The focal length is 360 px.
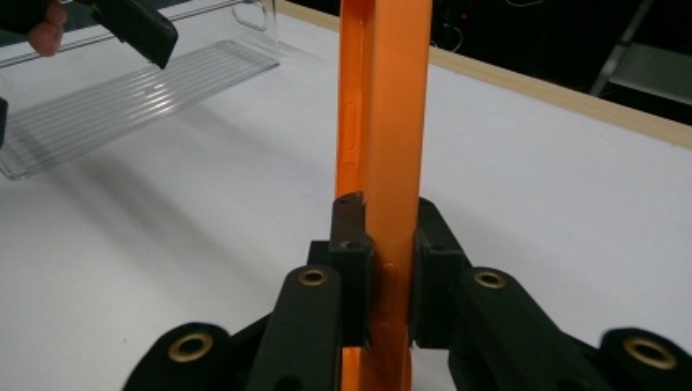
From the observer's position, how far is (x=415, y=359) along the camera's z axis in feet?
0.543

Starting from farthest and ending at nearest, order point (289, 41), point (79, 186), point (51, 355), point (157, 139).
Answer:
point (289, 41) → point (157, 139) → point (79, 186) → point (51, 355)

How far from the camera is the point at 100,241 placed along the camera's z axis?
0.210 meters

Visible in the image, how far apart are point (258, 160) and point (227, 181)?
30mm

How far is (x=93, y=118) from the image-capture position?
29.5 cm

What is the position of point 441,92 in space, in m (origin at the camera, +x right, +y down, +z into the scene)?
(0.093, -0.102, 0.347)

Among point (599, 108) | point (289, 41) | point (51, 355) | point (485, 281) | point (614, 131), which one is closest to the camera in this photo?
point (485, 281)

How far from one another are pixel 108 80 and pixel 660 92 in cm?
165.2

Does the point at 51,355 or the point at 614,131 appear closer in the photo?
the point at 51,355

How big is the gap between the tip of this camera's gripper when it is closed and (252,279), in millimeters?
109

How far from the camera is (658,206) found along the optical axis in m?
0.239

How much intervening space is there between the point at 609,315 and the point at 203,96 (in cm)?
34.1

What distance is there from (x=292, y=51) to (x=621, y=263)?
36.3 cm

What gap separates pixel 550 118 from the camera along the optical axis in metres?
0.318

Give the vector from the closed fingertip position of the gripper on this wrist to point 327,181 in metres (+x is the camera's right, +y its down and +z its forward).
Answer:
(-0.022, -0.016, 0.139)

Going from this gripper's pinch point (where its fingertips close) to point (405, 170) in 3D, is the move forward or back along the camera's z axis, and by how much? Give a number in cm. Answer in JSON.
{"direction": "back", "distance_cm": 3.9}

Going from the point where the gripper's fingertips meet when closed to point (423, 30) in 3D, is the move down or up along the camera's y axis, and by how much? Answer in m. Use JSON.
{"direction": "up", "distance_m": 0.038}

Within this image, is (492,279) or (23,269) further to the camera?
(23,269)

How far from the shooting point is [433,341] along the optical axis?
76 millimetres

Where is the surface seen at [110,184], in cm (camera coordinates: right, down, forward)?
(-16.3, -0.7, 24.3)

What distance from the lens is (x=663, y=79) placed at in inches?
48.54

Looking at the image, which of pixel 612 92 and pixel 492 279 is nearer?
pixel 492 279

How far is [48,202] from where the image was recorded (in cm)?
23.0

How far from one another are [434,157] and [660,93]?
148.4 centimetres

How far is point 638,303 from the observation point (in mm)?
186

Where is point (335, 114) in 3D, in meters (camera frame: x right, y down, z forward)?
(-0.009, -0.071, 0.312)

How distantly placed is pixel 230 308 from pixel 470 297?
0.489 feet
